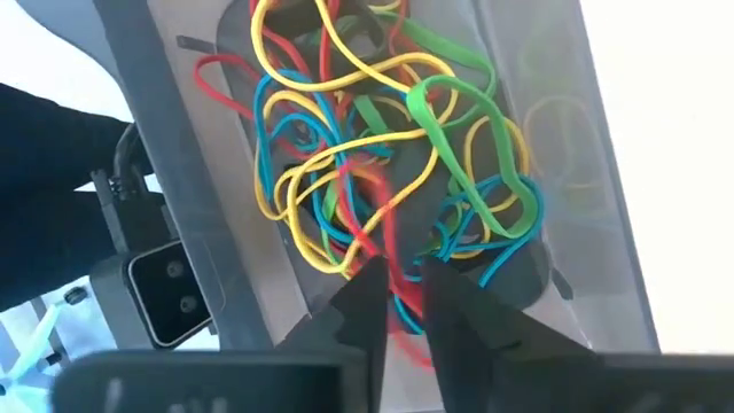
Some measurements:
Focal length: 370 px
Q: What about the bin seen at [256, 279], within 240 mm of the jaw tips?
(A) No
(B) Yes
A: B
